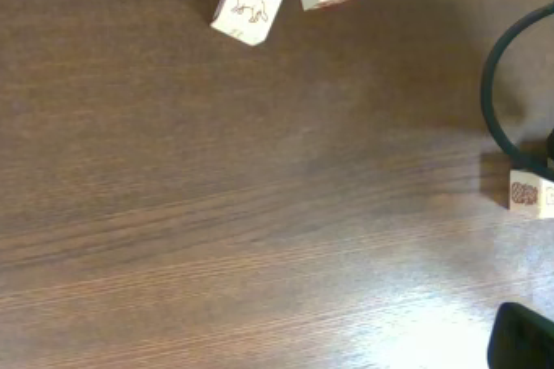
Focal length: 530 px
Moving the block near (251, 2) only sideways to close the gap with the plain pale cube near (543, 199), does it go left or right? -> Right.
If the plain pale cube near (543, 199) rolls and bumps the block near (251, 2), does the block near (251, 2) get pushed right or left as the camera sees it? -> Left.
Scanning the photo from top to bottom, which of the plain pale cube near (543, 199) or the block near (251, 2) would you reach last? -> The plain pale cube.
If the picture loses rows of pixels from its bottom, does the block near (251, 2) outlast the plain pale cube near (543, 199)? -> Yes.
